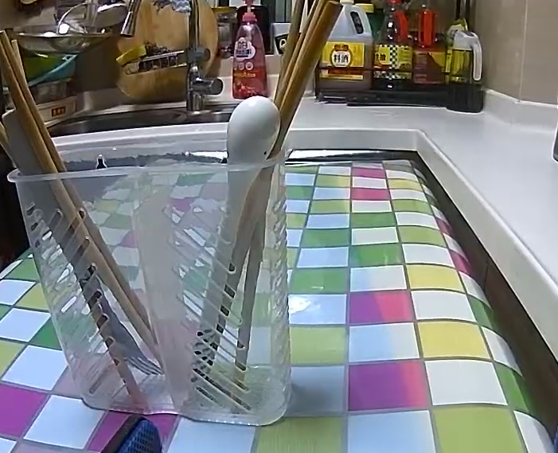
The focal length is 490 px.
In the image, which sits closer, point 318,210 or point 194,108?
point 318,210

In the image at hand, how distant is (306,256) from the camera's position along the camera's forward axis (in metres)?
0.475

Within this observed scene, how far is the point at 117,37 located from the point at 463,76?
0.956m

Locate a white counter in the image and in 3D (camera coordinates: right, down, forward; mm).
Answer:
(555, 258), at (211, 21, 332)

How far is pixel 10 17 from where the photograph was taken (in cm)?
133.5

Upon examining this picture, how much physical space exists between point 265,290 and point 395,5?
113.2cm

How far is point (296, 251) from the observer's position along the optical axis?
0.490 meters

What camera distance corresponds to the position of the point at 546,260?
0.329 m

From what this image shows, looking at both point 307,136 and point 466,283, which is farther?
point 307,136

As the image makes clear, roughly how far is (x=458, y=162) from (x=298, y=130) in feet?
1.093

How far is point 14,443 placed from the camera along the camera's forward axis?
25.6cm

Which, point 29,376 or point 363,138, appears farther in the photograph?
point 363,138

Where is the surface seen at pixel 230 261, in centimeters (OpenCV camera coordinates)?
(-2.4, 1.7, 23.7)

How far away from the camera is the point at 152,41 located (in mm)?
1173

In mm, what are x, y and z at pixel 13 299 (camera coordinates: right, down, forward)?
(-257, 61, 417)

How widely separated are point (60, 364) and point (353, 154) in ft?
2.083

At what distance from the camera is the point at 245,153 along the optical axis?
212 mm

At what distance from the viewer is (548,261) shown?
0.326 meters
